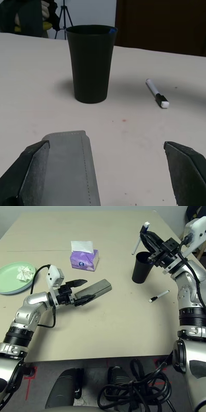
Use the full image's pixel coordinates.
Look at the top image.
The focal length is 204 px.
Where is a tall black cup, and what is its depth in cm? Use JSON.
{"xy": [90, 64], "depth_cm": 30.9}
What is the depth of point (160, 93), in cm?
38.7
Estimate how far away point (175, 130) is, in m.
0.29
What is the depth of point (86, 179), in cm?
18.8
